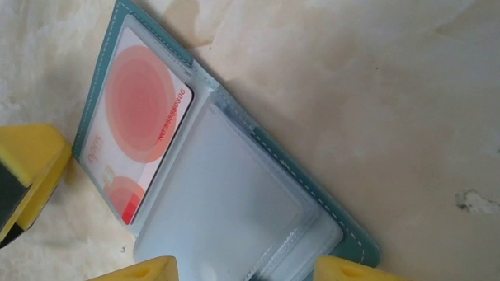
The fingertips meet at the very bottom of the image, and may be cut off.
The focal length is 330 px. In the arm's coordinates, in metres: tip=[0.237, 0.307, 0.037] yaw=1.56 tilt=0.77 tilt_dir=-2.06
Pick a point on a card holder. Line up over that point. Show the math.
Card holder: pixel (224, 203)
Where the gripper would land: (286, 248)
Error right in the image ≈ -0.027 m
Error up in the image ≈ 0.011 m
Image right, in the arm's axes = (cos(yaw), sin(yaw)) = (cos(1.56), sin(1.56)) = (0.011, 1.000)
Image up, in the arm's axes = (-sin(yaw), cos(yaw)) = (-1.000, 0.011)
Move = error right * image right + error up * image up = -0.027 * (0.011, 1.000) + 0.011 * (-1.000, 0.011) = (-0.011, -0.027) m
Goal = tip + move = (0.237, 0.307) + (-0.011, -0.027) = (0.226, 0.280) m
Distance to move = sqrt((-0.011)^2 + (-0.027)^2) = 0.029 m
Lined up before the move (within 0.02 m)? 0.029 >= 0.02, so no
